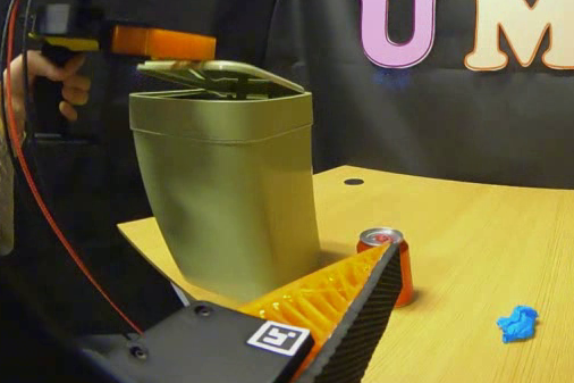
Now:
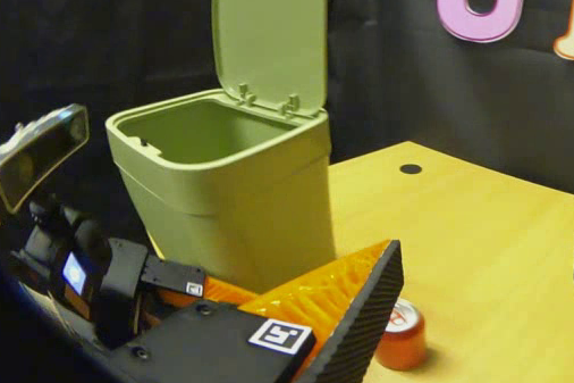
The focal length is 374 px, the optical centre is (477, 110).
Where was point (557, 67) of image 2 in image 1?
[467, 79]
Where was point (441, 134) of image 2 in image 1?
[373, 150]
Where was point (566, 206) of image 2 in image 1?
[494, 194]
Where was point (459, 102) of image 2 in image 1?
[387, 119]
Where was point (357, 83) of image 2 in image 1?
hidden
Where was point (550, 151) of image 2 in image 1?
[470, 149]
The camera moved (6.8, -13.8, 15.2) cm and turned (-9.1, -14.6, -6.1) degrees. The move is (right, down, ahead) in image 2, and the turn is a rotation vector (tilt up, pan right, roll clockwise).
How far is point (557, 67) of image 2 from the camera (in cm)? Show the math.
Same point in image 1: (467, 79)
Lens distortion: too large to triangulate
Depth ≈ 82.7 cm
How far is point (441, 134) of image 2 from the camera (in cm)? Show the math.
Same point in image 1: (373, 150)
Lens distortion: too large to triangulate
Depth ≈ 103.5 cm
